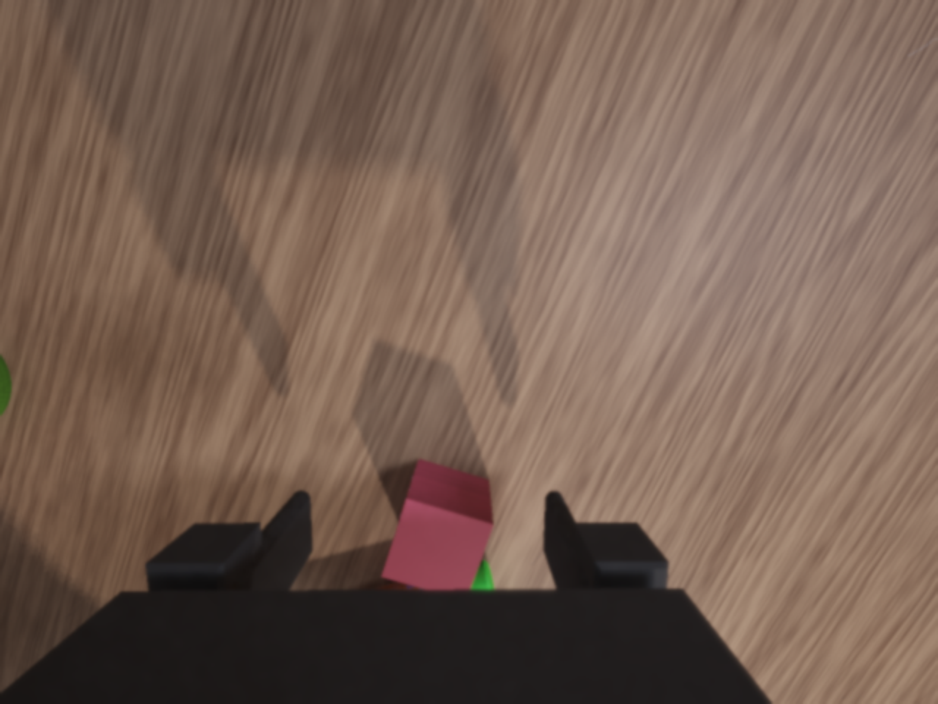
(1) How far in the gripper's pointing direction does the spot at [781, 37] lie beyond the fingertips? In centimetres, please. Round it.
Solution: 2 centimeters.
(2) In the left-right direction, how far is the spot at [455, 97] from the fingers? In centimetres, please. Round it.
Solution: 1 centimeter to the right.
(3) Left or right of the gripper: the spot at [781, 37]?
Solution: Right.
(4) how far to strafe and how far to raise or lower to aim at the spot at [921, 18]
In centimetres, please. Round it.
Solution: 16 centimeters to the right; 16 centimeters up.
(5) How far must the end effector move forward until its tips are level with the spot at [455, 97]? In centimetres, please. Round it.
Solution: 2 centimeters.
(6) Would the gripper still be short of the spot at [921, 18] after advancing 4 centimeters in the direction it points? (yes/no)
Solution: No.
